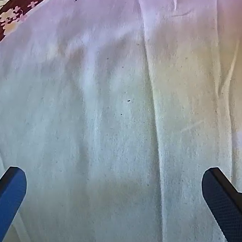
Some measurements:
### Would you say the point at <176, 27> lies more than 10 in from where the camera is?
nope

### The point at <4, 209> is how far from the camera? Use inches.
Somewhere near 3.2 in.

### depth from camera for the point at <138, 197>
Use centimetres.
I'd say 13.5 cm.

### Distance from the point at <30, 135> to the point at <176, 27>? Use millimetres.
The distance is about 145 mm.

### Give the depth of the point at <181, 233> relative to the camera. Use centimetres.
Maybe 12.6 cm.

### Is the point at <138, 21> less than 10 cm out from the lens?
nope

